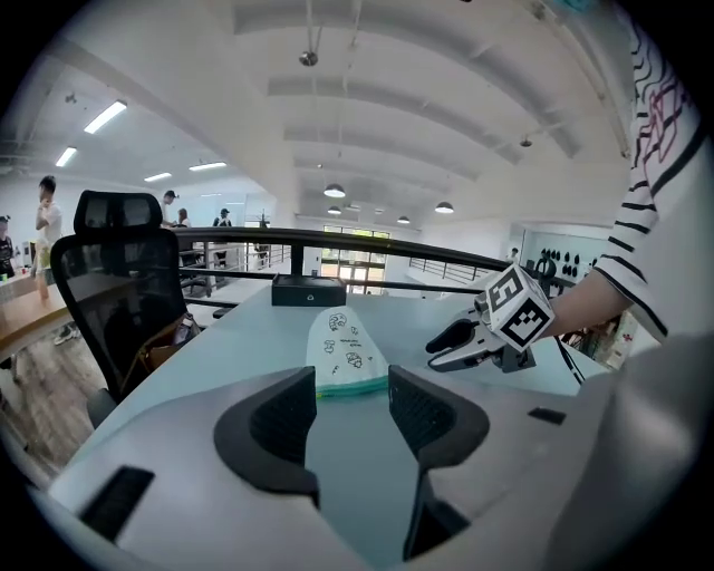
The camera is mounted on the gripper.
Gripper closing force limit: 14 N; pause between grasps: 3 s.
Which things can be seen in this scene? There is a table, a pouch, a black box, an office chair, grippers, a railing, ceiling lamps and several people.
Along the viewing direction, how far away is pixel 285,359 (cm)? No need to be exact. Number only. 29
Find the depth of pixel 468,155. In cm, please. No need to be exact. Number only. 321
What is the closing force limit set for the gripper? The closing force limit is 14 N.
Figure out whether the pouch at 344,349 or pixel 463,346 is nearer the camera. pixel 463,346
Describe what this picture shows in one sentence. A wide-angle view from a gripper shows a light-coloured table with a printed pouch and a black box on it, while a person on the right holds another gripper in a bright room with a high white ceiling.
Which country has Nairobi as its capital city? Nairobi is the capital of Kenya.
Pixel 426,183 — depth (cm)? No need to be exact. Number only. 470
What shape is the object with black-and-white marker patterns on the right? It is shaped like a cube.
